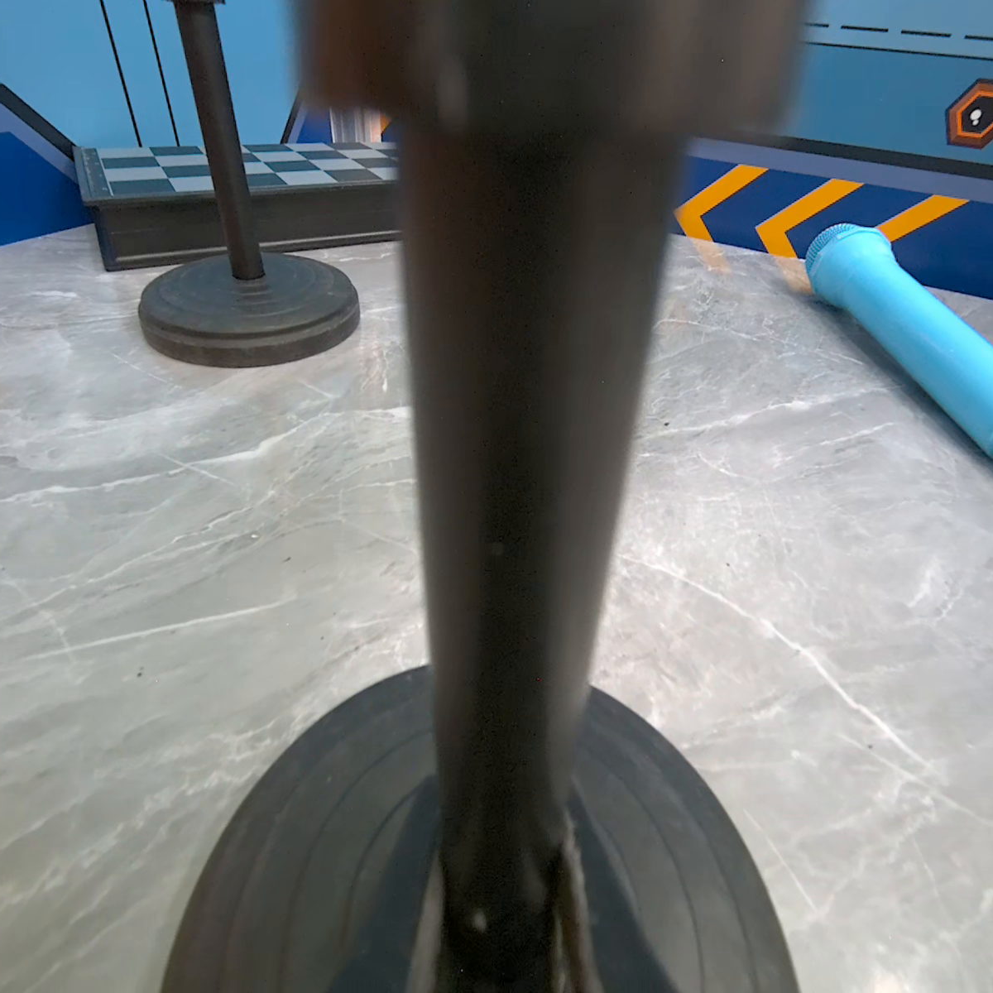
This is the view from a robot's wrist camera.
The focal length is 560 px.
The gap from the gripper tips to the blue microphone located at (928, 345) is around 328 millimetres.
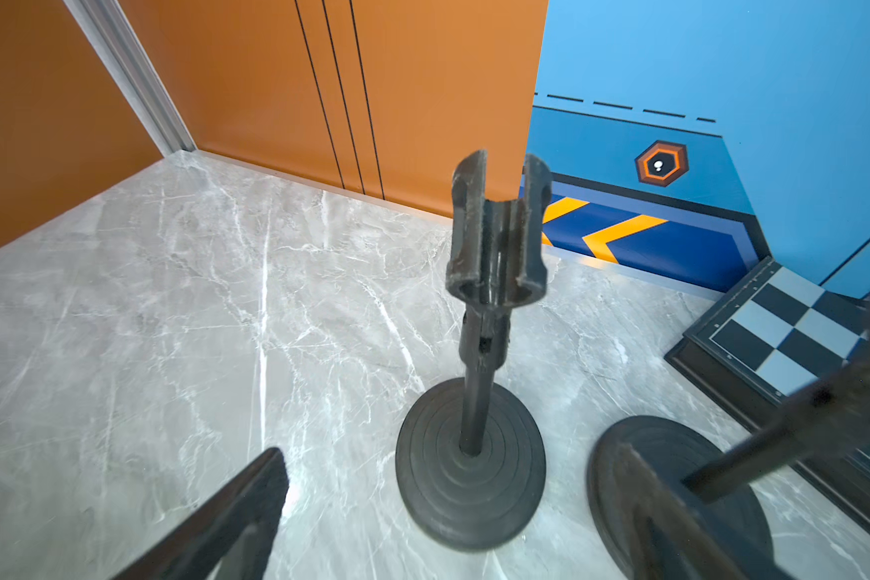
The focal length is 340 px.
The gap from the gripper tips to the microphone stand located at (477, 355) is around 64 millimetres.
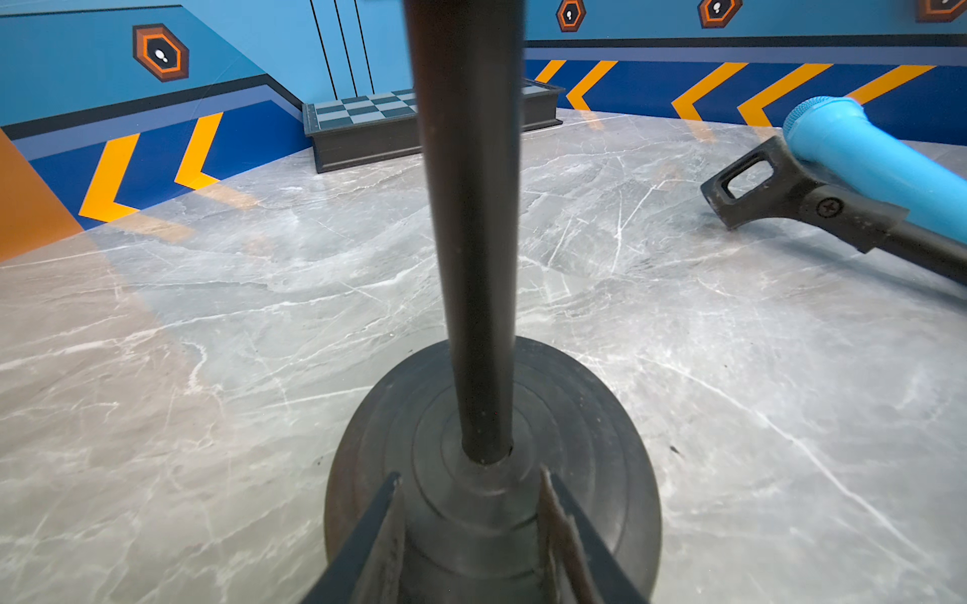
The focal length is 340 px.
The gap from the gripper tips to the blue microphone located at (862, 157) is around 362 millimetres.
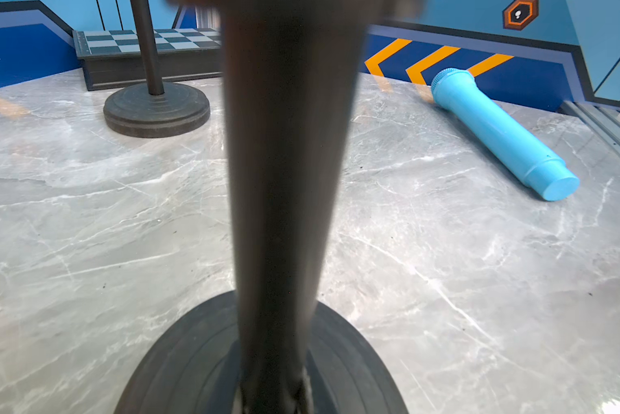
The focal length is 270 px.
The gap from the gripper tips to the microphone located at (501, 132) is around 324 millimetres.
